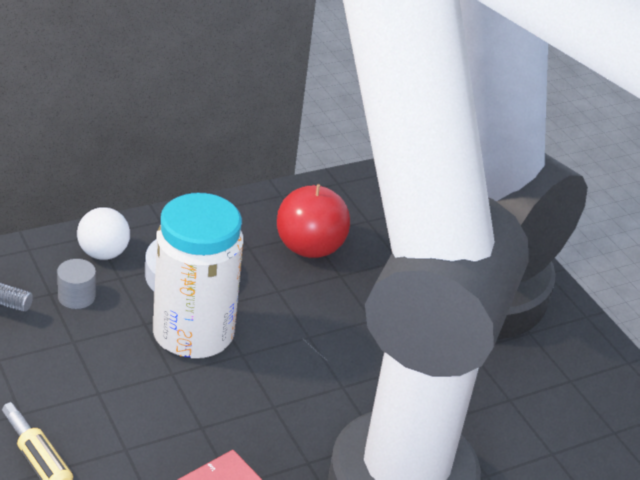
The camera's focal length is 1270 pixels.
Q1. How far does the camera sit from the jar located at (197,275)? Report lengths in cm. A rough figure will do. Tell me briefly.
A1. Maybe 92 cm.

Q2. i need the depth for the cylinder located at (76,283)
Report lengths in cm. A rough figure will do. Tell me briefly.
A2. Estimated at 100 cm.

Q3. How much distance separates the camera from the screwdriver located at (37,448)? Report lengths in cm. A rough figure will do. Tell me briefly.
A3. Roughly 87 cm.

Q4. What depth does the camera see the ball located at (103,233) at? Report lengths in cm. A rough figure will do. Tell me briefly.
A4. 103 cm.

